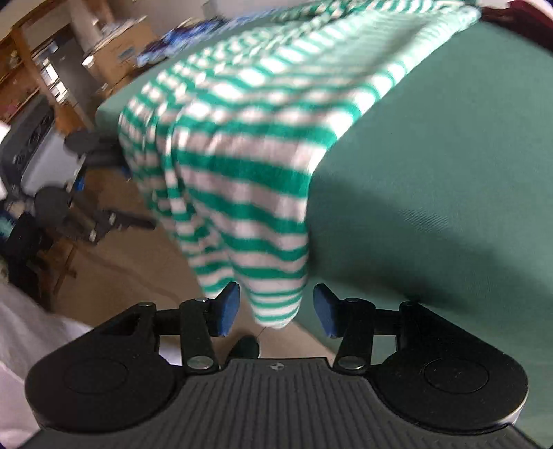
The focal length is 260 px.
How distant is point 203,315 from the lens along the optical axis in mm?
81

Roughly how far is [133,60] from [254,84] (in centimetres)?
134.7

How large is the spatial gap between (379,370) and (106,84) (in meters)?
1.527

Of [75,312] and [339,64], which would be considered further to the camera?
[75,312]

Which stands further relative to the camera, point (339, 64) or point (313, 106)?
point (339, 64)

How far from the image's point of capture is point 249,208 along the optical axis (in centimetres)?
9.9

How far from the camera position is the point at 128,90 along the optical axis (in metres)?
0.305

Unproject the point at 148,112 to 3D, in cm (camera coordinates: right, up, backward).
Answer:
(-9.4, 8.1, -15.3)

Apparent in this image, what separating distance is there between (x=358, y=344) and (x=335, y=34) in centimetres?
19.5

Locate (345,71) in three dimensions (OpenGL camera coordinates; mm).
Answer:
(33, 77, -109)

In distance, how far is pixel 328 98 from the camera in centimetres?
9.2

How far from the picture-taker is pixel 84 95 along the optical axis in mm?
2218

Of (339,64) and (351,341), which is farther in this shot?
(339,64)

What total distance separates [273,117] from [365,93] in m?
0.038

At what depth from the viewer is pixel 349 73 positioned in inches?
4.17

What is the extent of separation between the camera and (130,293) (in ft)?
3.026

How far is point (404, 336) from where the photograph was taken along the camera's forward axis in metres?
0.067

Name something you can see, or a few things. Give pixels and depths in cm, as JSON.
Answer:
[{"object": "garment", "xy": [242, 155], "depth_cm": 9.1}]
